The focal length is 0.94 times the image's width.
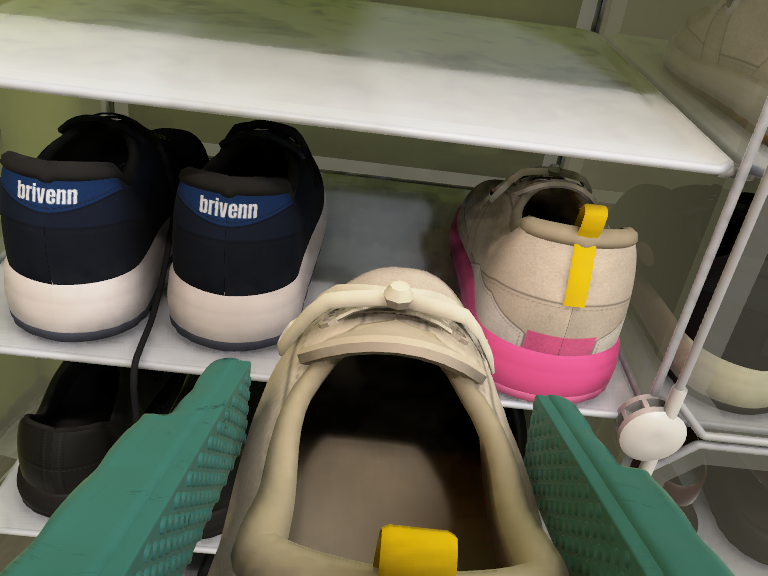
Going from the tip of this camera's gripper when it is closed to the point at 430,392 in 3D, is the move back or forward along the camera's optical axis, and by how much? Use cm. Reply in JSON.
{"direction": "forward", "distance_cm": 10.4}

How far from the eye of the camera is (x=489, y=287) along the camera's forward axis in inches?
16.72

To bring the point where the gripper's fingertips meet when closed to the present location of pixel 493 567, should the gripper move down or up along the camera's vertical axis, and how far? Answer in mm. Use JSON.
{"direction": "down", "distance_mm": 50}

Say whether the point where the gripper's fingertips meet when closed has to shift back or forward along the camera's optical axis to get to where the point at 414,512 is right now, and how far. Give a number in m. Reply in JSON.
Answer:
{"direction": "forward", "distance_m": 0.036}

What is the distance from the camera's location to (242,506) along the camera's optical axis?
166mm

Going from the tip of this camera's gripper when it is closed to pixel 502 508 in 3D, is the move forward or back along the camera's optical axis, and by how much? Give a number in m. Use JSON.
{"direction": "back", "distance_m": 0.039}

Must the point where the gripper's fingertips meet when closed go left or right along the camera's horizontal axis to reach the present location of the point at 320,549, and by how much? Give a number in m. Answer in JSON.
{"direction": "left", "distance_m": 0.021}

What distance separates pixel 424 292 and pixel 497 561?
86 millimetres

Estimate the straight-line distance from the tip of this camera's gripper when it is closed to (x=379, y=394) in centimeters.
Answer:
9.9

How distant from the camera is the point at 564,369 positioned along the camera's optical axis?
419 millimetres

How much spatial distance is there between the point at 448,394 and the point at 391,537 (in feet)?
0.65

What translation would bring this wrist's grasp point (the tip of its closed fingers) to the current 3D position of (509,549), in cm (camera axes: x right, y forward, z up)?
(2.5, -5.5, -1.8)

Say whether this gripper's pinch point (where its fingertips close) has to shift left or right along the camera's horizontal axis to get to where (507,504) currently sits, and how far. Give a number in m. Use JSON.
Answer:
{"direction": "right", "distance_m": 0.027}

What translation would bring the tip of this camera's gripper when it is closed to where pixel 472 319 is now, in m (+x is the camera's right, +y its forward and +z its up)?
(0.025, 0.014, 0.027)

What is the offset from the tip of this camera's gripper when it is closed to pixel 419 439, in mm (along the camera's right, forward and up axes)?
(12, 74, -22)

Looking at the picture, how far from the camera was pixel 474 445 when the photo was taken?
11.01 inches

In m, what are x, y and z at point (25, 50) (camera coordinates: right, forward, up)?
(-0.190, 0.383, 0.126)

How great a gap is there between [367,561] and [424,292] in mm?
84

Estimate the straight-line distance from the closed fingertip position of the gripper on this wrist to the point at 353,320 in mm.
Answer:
31

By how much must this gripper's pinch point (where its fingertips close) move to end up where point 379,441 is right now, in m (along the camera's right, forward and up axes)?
(-0.003, 0.070, -0.022)
